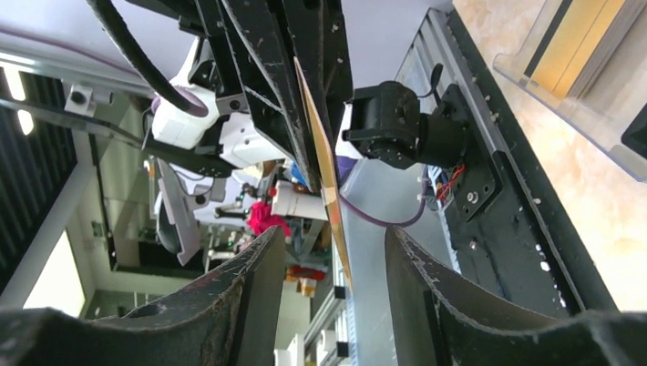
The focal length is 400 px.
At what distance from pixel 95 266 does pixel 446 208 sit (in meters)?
4.71

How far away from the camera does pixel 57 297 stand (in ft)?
13.35

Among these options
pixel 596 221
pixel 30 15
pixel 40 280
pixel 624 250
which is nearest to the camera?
pixel 624 250

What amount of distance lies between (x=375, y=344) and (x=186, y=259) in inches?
13.78

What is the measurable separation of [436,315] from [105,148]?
492.0 cm

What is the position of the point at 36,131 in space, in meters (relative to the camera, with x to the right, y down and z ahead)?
(-2.669, -0.482, 3.787)

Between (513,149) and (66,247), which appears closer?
(513,149)

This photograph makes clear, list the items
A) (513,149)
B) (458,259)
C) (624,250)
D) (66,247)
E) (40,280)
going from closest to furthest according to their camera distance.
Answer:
(624,250), (513,149), (458,259), (40,280), (66,247)

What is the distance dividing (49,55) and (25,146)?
3643mm

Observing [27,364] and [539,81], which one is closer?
[27,364]

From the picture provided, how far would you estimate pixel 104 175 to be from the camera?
4.37 m

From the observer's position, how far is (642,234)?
0.26m

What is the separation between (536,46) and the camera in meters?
0.38

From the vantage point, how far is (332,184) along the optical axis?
0.520 ft

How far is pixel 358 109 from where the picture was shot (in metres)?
0.46

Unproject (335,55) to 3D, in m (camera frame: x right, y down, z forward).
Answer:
(0.007, -0.067, 0.207)

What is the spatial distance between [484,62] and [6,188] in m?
4.17

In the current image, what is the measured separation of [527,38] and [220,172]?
1.376 feet

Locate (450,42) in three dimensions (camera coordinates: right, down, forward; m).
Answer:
(0.196, -0.217, 0.592)

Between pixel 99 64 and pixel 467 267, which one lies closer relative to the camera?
pixel 467 267

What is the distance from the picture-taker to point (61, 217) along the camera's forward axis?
4137mm

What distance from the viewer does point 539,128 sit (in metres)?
0.37

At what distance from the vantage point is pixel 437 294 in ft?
0.27
